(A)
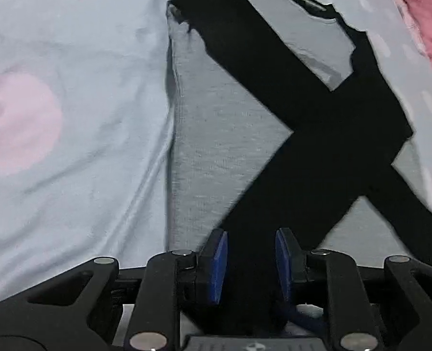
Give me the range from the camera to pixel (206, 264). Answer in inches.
4.3
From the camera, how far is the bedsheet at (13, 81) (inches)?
7.3
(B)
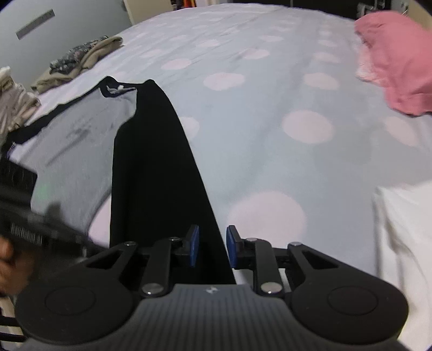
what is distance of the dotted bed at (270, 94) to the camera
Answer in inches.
11.7
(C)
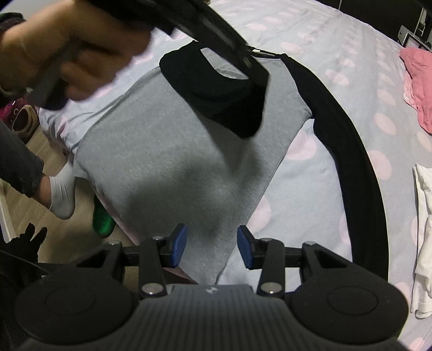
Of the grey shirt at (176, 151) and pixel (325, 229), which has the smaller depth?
pixel (325, 229)
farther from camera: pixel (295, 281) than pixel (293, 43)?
No.
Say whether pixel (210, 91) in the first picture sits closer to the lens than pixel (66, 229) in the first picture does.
No.
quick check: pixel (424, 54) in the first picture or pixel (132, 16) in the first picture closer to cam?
pixel (132, 16) in the first picture
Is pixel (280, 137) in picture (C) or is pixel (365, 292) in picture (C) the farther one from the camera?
pixel (280, 137) in picture (C)
